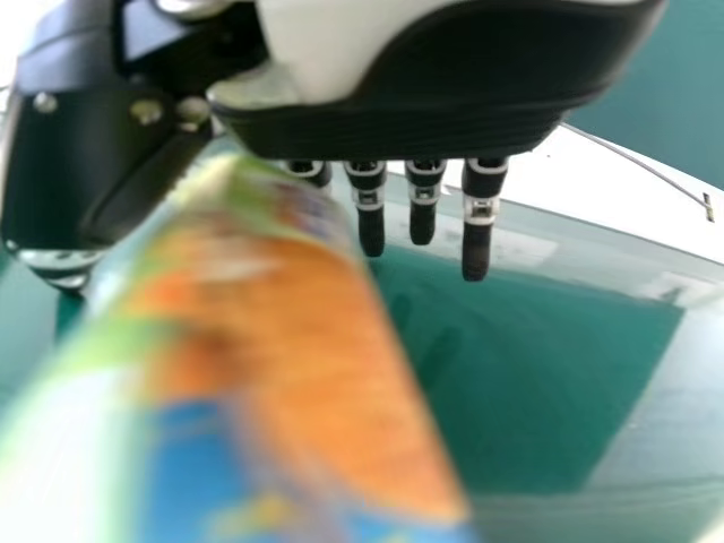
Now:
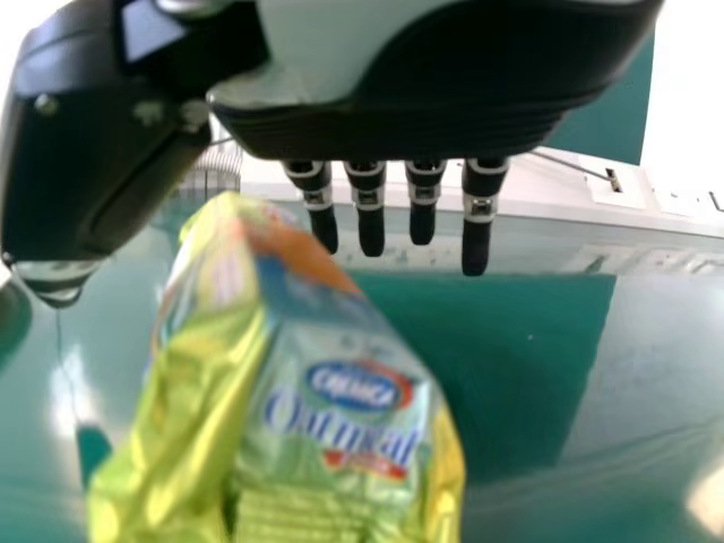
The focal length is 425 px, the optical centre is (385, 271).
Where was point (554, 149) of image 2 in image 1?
[653, 160]
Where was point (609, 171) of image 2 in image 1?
[705, 195]
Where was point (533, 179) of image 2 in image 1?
[626, 188]
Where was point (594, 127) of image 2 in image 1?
[698, 144]
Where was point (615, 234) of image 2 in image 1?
[702, 269]
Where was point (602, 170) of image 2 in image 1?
[699, 193]
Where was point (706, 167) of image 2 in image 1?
out of view
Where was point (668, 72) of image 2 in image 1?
out of view
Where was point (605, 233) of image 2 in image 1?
[693, 266]
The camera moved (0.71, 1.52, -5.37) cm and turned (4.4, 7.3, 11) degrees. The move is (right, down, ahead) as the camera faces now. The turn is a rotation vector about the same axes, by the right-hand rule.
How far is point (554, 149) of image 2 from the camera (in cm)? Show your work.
Match in image 1: (653, 160)
Lens distortion: too large to triangulate
Depth ≈ 62.5 cm
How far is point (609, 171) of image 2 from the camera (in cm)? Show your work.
Match in image 1: (705, 195)
Lens distortion: too large to triangulate
Depth ≈ 62.6 cm
